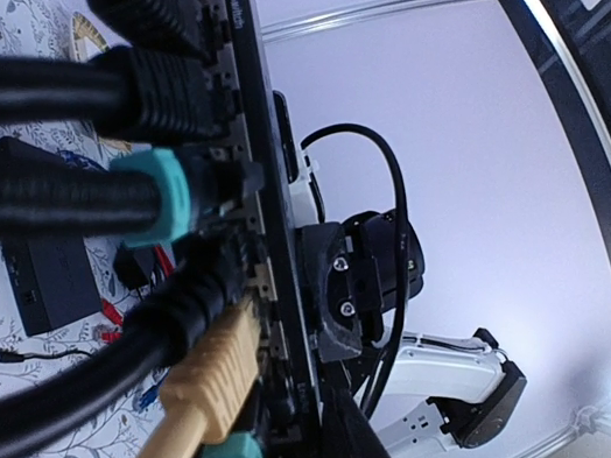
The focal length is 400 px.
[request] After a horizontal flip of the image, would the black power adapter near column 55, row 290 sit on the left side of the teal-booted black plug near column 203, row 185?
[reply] no
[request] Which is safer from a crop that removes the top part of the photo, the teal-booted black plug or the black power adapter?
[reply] the black power adapter
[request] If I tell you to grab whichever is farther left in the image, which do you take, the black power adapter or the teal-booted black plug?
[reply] the black power adapter
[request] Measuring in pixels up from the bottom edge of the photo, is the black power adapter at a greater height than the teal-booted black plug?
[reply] no
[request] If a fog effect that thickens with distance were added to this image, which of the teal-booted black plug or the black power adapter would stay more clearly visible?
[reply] the teal-booted black plug
